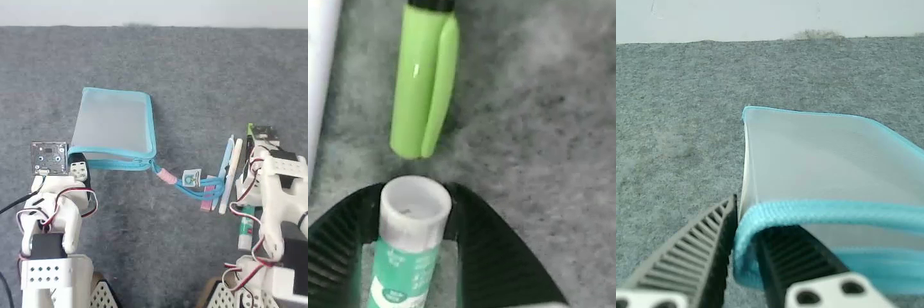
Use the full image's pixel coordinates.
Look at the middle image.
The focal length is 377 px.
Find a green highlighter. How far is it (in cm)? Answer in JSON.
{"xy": [426, 75], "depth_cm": 9.3}
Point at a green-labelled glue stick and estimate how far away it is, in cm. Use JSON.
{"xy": [407, 261], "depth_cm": 11.1}
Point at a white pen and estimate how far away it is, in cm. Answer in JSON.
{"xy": [311, 60], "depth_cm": 9.4}
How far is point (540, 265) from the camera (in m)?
0.09
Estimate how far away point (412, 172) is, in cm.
11.8
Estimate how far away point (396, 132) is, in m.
0.10
